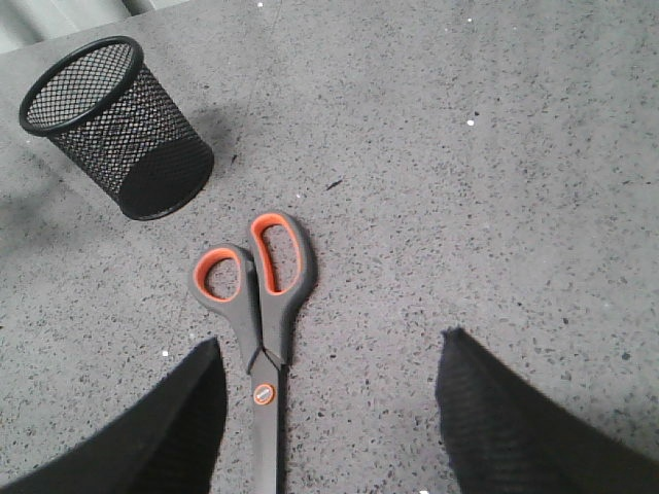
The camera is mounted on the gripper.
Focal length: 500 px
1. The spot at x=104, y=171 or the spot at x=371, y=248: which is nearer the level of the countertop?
spot at x=371, y=248
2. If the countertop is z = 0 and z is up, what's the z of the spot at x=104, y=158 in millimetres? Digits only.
61
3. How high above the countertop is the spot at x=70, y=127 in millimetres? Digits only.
93
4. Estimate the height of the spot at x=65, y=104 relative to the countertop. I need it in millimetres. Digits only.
77
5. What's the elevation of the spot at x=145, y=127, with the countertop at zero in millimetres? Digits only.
63
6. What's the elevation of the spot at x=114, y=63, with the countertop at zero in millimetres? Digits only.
86
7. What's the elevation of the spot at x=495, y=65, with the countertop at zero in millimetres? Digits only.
0
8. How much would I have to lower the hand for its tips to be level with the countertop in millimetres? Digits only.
127
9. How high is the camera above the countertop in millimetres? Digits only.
234
